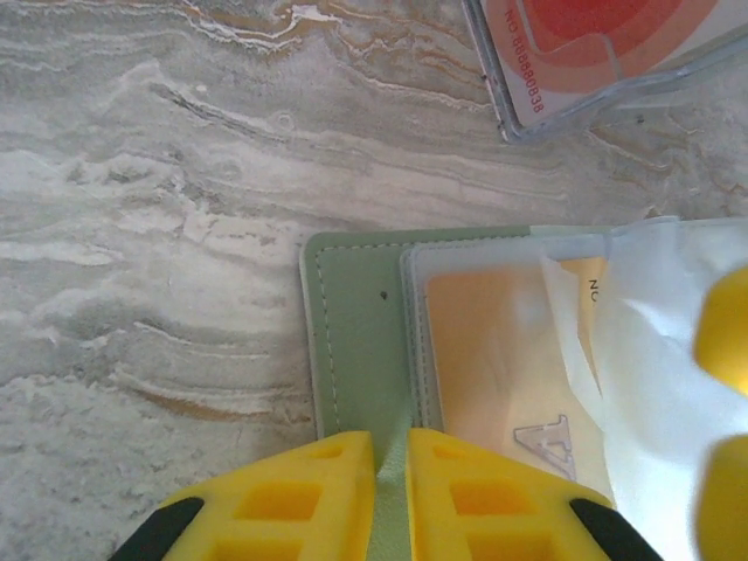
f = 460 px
Prompt: Is the white-and-red card located at [586, 48] on the left or right of the gripper as seen in the photo?
Response: Right.

Prompt: Which way is the tan card located at [491, 351], left or right of the gripper jaws?
Response: Right.

Prompt: How big is the gap between the gripper tips and the pale green card holder located at [351, 338]?
Response: 0.024 meters.

Prompt: After a 0.081 meters push forward along its pointing axis, is the end effector still shy of the white-and-red card located at [586, 48]? Return a boolean.
Response: False

Prompt: How far forward until the jaws are level with the tan card located at [491, 351]?
Response: 0.019 meters.

Prompt: in gripper frame, up/down to the tan card located at [491, 351]?
Response: Up: 0.012 meters.

